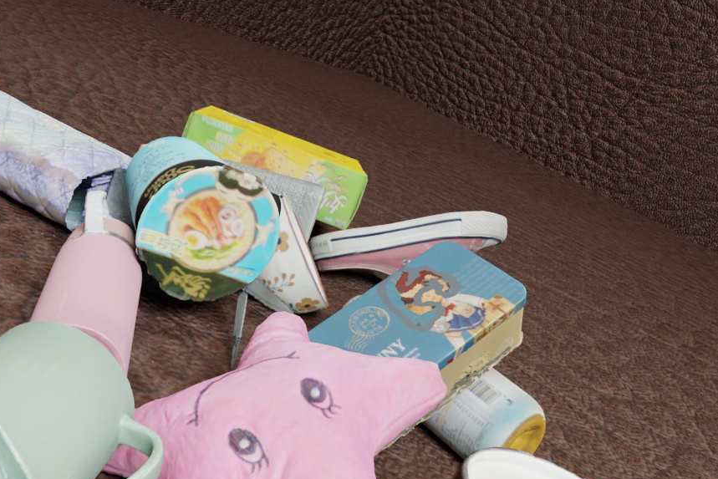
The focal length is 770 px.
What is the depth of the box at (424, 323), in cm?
55.4
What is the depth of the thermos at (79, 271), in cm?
52.3
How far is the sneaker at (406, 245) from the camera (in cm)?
85.6
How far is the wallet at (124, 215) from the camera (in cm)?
67.3
